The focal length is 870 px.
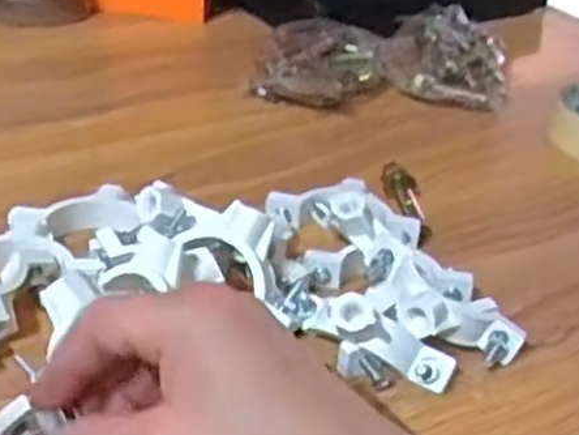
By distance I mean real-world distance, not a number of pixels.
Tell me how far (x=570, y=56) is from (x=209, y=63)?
16.09 inches

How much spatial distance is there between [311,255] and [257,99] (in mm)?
217

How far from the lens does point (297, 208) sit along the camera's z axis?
1.655 feet

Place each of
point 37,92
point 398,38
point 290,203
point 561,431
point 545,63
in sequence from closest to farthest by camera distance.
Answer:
point 561,431 → point 290,203 → point 37,92 → point 398,38 → point 545,63

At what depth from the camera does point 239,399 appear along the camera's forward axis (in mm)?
240

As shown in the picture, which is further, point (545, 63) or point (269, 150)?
point (545, 63)

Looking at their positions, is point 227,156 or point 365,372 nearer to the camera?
point 365,372

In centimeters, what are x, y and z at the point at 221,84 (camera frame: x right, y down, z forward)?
(-5.2, -10.1, 67.4)

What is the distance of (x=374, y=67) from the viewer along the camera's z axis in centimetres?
69.8

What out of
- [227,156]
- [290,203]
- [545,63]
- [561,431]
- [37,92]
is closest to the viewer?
[561,431]

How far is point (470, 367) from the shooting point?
415 mm

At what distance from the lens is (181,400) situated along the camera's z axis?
245 mm

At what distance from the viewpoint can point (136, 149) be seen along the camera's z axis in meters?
0.573

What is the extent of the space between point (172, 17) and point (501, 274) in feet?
1.376

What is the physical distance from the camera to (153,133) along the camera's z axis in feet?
1.927

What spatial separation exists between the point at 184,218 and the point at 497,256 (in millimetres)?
190

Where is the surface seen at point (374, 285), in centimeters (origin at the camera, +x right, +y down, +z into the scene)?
(4.3, 3.4, 43.5)

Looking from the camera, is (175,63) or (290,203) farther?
(175,63)

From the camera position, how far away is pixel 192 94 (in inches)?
25.53

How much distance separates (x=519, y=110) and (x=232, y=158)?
1.640ft

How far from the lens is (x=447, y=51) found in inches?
27.20

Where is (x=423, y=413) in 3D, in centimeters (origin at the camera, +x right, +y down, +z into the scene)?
(6.1, 8.9, 38.6)
